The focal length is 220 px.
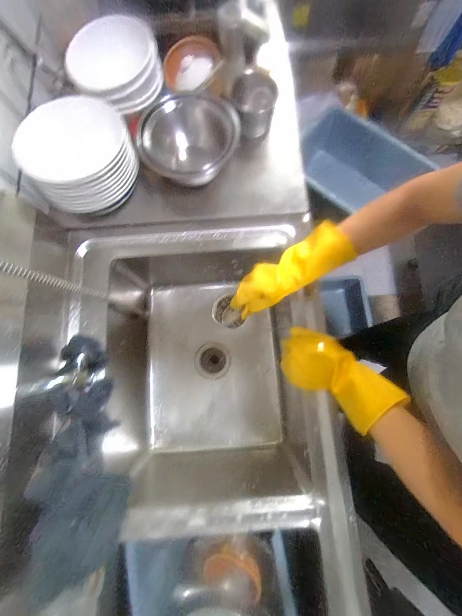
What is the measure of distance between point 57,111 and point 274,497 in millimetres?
855

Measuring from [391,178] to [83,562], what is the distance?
131.4cm

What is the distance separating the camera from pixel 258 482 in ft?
1.504

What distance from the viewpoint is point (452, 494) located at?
9.47 inches

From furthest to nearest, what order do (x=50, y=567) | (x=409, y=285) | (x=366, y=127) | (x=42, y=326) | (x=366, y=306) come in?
(x=366, y=306)
(x=366, y=127)
(x=409, y=285)
(x=42, y=326)
(x=50, y=567)

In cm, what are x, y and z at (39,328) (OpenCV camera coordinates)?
(-38.3, 4.2, 44.8)

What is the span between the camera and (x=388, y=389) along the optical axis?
35.0 cm

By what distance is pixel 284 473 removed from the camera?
1.598 ft

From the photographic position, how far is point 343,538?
1.272 feet

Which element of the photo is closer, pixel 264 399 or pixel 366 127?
pixel 264 399

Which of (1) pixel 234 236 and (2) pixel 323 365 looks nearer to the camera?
(2) pixel 323 365

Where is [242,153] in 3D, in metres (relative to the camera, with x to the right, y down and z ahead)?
(0.030, -0.388, 0.563)

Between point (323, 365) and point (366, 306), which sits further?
point (366, 306)

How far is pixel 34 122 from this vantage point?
461mm

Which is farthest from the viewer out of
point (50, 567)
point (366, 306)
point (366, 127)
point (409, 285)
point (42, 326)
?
point (366, 306)

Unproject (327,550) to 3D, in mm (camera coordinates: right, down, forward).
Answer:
(173, 435, 403)

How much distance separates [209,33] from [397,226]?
57.7 cm

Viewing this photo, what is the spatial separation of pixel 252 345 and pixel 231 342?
68 millimetres

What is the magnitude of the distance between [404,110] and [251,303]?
1584 millimetres

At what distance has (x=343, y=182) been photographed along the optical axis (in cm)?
88.9

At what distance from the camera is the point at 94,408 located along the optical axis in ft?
1.482

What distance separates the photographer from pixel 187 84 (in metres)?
0.518

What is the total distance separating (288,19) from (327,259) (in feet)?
4.188
